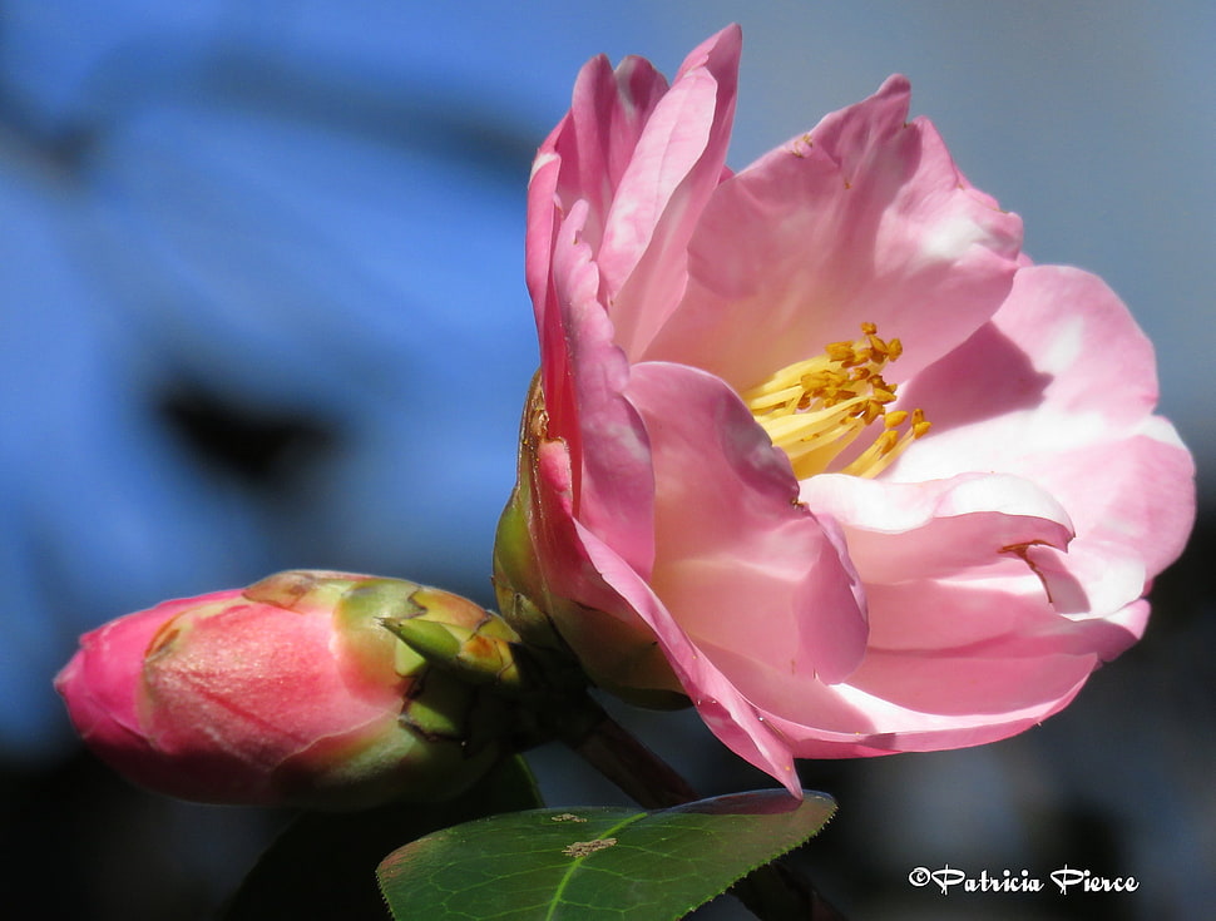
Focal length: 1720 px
the pink petal located at (843, 251) measured width:
2.7 cm
gripper opening for the unopened bud located at (285, 696):
2.1 cm
distance camera to the pink flower located at (822, 427):
17.6 cm
the unopened bud located at (285, 696) len:
4.2 cm
the pink flower located at (822, 427) measured width:
7.3 cm
